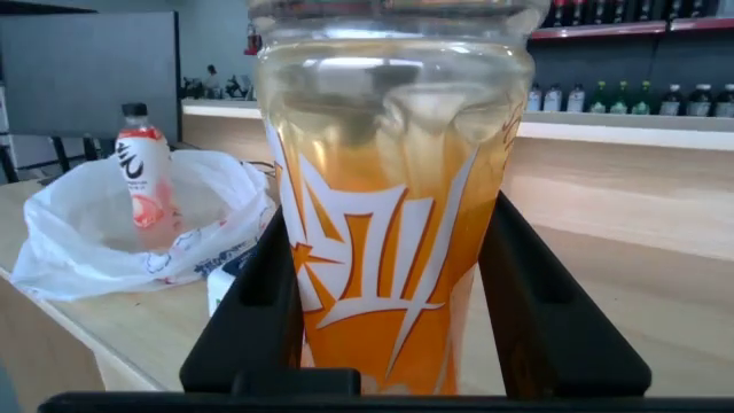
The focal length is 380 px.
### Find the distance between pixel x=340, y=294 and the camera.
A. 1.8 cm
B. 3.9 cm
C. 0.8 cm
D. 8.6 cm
D

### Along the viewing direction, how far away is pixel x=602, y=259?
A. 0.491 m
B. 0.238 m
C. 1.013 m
A

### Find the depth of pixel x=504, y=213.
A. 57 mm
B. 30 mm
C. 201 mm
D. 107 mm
D

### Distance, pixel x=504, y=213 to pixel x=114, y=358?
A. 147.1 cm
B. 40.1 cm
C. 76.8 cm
B

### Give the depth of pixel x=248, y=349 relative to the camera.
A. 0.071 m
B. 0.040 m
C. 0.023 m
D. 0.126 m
A

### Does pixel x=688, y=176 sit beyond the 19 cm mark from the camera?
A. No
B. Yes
B

